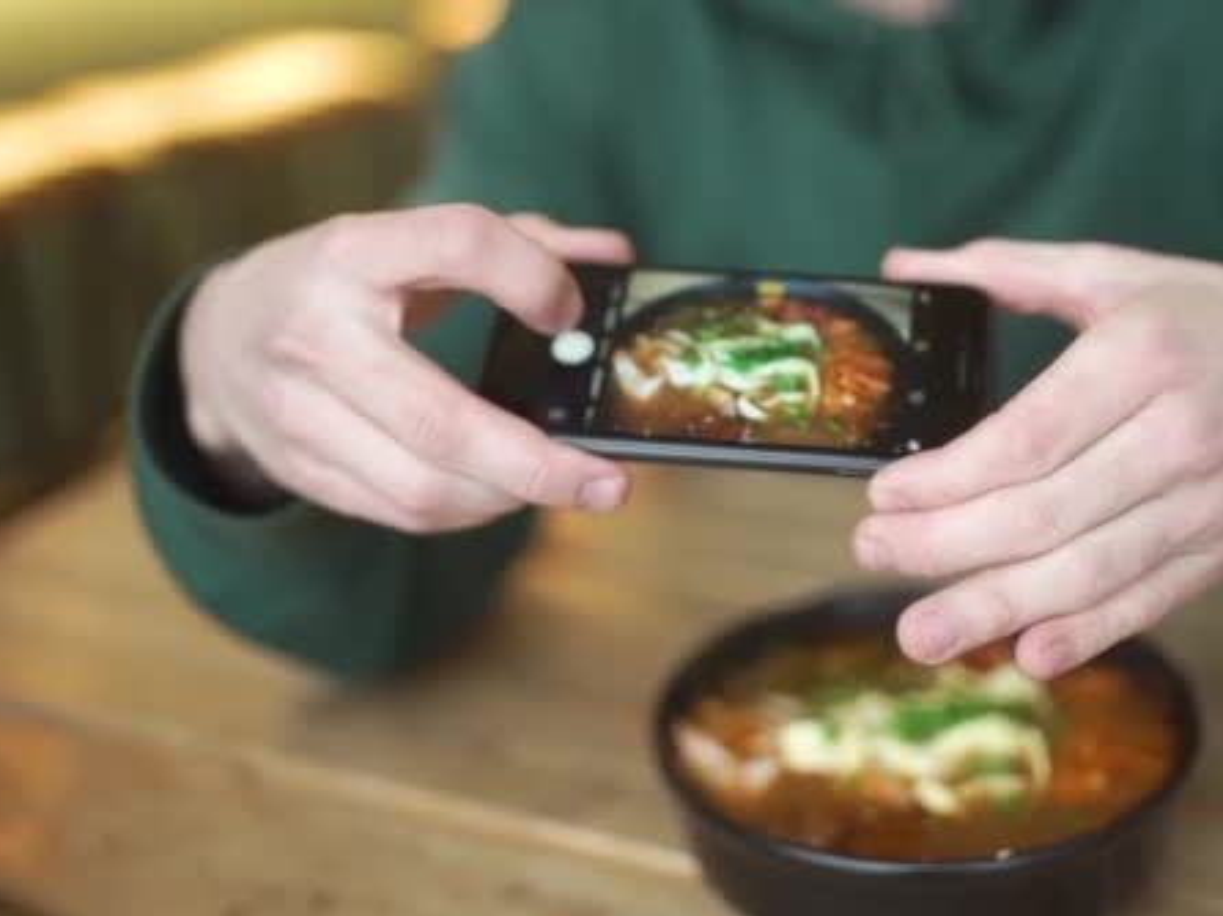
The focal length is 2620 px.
What's the real length of the black smartphone seen at <749, 371>, longest dimension?
0.14 m
